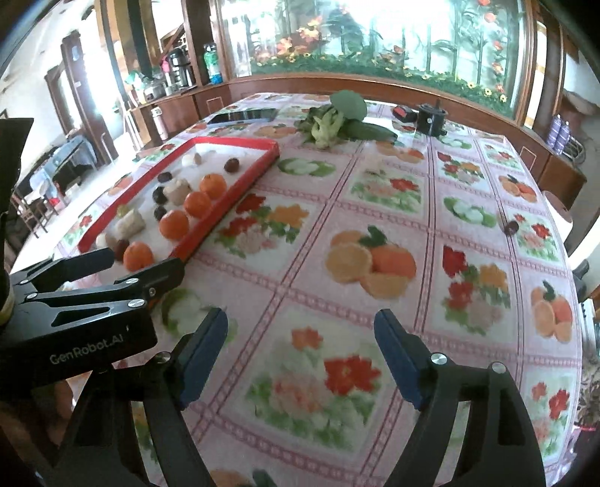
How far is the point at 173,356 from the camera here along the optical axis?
72 mm

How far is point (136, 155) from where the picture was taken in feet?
4.270

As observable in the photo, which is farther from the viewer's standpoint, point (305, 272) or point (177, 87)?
point (177, 87)

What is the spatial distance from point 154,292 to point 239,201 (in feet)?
0.638

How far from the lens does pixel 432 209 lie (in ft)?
0.811

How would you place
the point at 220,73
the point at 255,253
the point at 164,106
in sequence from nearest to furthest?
the point at 255,253 < the point at 220,73 < the point at 164,106

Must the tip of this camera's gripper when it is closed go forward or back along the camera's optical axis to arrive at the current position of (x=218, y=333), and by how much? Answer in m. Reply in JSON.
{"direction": "back", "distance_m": 0.029}

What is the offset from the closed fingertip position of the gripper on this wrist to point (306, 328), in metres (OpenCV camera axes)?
(0.006, 0.026, 0.046)

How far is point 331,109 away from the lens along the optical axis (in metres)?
0.376

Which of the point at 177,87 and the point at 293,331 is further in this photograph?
the point at 177,87

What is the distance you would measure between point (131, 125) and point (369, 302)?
2377 mm

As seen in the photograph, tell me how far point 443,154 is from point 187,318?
0.462m

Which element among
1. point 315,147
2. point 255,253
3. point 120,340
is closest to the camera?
point 120,340

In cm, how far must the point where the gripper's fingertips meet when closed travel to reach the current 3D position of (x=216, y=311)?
4.8

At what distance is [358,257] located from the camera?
0.704 feet

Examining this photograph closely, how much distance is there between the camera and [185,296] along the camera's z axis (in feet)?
0.655

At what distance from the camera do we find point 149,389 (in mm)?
54

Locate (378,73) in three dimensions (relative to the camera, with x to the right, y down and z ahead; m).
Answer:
(0.427, -0.934, 0.899)

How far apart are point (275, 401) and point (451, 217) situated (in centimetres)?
27.2

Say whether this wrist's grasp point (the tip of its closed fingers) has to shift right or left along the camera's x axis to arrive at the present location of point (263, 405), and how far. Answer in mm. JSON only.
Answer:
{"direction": "left", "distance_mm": 26}

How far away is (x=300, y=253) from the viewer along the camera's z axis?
0.729 ft

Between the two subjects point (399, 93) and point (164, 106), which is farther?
point (164, 106)

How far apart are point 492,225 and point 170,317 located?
0.388 meters

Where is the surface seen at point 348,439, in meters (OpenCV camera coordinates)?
(0.035, 0.131, 0.117)

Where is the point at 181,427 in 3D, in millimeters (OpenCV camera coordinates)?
(-32, 48, 43)

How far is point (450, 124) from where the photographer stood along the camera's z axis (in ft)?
1.396

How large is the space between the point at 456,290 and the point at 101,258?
0.322 meters
